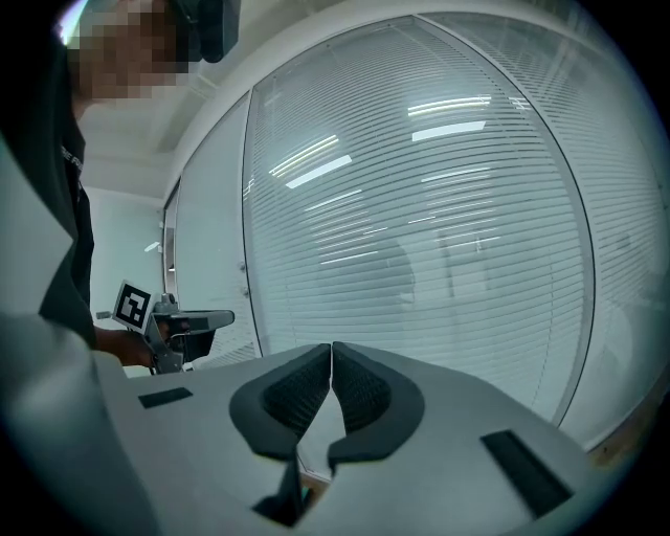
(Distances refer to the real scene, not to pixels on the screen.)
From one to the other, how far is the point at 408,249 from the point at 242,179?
0.708m

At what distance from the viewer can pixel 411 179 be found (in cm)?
31.5

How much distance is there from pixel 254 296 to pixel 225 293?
0.223 meters

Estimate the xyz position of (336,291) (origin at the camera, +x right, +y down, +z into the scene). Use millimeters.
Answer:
(8, 66, 402)

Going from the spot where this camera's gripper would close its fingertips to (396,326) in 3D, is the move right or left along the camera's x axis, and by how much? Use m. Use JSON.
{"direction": "right", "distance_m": 0.152}

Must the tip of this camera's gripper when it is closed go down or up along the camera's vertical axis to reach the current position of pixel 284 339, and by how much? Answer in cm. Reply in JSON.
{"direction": "down", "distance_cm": 19.2}

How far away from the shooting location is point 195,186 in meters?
0.874

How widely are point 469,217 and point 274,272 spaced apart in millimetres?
544

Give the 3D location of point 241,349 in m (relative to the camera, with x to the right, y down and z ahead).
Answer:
(-0.411, 0.372, 0.601)

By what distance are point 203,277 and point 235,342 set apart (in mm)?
421

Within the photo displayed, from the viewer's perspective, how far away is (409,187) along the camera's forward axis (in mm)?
319

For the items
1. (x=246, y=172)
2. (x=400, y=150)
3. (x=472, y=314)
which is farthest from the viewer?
(x=246, y=172)

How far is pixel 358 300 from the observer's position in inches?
14.82

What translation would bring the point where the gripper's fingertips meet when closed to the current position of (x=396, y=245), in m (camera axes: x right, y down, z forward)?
(0.147, -0.099, 0.231)

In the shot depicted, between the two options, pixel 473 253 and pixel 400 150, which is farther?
pixel 400 150

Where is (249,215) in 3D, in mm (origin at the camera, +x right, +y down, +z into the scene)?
(-322, -196, 553)

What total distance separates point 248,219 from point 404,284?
1.899 ft

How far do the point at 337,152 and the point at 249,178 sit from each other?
0.398 metres

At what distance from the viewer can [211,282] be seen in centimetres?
69.7

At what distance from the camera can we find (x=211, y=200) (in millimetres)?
713

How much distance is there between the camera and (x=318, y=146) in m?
0.420

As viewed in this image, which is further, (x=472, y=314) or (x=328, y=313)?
(x=328, y=313)

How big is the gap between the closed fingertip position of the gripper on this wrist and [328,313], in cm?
31.5

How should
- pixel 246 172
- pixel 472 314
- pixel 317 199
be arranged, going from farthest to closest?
1. pixel 246 172
2. pixel 317 199
3. pixel 472 314

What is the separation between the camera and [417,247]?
0.317 metres

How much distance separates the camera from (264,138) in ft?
1.752
